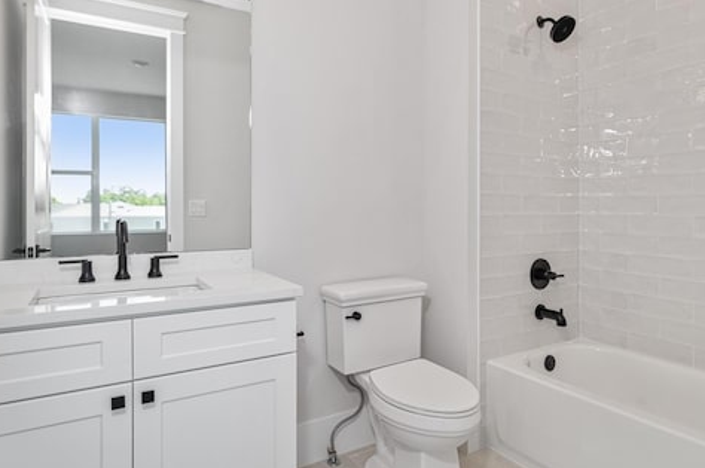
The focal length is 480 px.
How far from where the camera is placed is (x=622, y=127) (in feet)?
7.62

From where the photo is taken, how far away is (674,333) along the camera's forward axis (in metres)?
2.16

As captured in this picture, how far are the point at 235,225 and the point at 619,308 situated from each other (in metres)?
1.91

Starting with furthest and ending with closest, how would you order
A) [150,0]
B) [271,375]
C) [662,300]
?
1. [662,300]
2. [150,0]
3. [271,375]

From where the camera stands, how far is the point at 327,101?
219cm

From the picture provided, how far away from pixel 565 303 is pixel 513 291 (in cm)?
41

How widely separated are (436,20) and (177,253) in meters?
1.64

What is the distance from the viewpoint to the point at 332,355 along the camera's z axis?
2178mm

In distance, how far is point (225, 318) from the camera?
1488 millimetres

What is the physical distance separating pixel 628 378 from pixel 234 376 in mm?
1831

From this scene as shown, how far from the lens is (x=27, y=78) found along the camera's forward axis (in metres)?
1.69

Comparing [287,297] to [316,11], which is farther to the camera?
[316,11]

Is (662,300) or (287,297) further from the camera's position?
(662,300)

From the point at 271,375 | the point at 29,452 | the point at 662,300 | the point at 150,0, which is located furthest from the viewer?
the point at 662,300

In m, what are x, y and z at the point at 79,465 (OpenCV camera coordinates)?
(-0.69, 0.59, 1.32)

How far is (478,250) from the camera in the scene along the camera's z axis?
220 centimetres

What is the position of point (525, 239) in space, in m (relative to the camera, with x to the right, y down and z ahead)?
(0.86, 0.03, 2.35)

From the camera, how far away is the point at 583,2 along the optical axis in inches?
97.5

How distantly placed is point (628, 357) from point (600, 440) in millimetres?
666

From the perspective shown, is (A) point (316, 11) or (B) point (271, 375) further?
(A) point (316, 11)

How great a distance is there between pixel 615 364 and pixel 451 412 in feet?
3.67

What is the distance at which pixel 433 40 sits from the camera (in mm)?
2372

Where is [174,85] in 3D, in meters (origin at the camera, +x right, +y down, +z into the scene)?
(-0.69, -0.59, 1.92)
